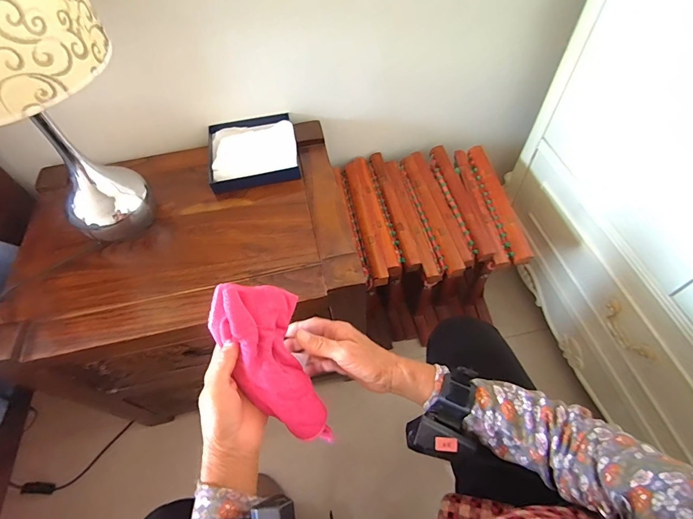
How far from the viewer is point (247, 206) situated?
64.5 centimetres

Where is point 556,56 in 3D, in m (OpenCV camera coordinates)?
(0.405, -0.393, 0.706)

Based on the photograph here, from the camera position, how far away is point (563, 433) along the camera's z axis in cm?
35.8

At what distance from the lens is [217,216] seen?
25.09 inches

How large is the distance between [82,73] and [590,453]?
25.11 inches

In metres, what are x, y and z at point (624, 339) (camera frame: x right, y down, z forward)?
(0.524, 0.152, 0.687)

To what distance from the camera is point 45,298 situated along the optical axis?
21.74 inches

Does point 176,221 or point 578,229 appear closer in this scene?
point 176,221

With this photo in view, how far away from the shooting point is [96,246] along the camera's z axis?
0.608 metres

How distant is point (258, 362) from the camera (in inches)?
14.46

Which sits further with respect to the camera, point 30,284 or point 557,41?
point 557,41

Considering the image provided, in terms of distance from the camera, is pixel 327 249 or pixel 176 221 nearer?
pixel 327 249

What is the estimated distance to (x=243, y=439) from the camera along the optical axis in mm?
351

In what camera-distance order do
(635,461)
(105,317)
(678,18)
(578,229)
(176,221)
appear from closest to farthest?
(635,461) → (678,18) → (105,317) → (176,221) → (578,229)

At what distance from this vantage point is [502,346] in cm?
53.5

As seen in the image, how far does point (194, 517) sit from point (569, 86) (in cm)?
86.6

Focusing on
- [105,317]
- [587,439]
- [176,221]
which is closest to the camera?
[587,439]

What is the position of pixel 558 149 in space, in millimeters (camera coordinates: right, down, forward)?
(442, -229, 762)

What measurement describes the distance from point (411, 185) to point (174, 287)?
52.4cm

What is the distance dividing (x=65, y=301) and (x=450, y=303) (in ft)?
3.105

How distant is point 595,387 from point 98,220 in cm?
102.3

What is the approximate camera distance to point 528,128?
0.840 m

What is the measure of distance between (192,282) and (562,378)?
870 mm
